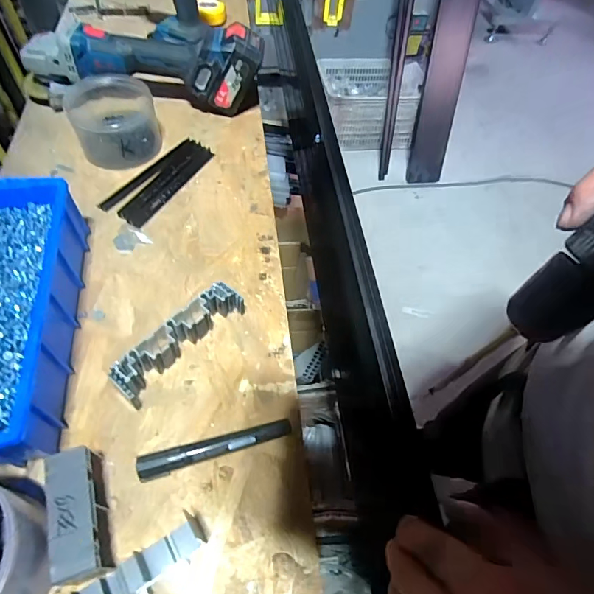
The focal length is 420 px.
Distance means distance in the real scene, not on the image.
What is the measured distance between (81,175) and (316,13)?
0.91 meters

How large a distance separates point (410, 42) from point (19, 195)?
2154mm

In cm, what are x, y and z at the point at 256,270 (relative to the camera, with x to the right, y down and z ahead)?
(-5.0, -3.3, 51.3)

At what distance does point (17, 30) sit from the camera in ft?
3.56

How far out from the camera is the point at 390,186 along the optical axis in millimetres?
2091

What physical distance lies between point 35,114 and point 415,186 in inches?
69.71

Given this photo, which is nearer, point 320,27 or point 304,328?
point 304,328

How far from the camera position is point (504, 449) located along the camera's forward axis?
1.420 ft

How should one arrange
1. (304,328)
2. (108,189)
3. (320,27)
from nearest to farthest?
1. (108,189)
2. (304,328)
3. (320,27)

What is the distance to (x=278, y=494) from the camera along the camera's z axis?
0.38 meters

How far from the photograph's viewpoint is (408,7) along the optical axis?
1.96 meters

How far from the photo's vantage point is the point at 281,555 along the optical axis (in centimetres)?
35.0

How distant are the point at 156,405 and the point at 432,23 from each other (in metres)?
2.34

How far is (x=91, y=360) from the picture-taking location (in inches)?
17.19

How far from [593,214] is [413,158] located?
195.1 cm

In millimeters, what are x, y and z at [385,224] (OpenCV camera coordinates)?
(412, -340, 1956)

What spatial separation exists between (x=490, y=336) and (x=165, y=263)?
57.99 inches

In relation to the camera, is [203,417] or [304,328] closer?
[203,417]

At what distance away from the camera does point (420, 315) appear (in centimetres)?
163.8

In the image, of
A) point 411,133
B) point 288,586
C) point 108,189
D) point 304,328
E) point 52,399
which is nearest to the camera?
point 288,586

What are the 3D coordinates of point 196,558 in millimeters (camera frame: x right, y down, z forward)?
(-82, 213, 342)

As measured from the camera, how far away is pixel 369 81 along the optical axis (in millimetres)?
2261
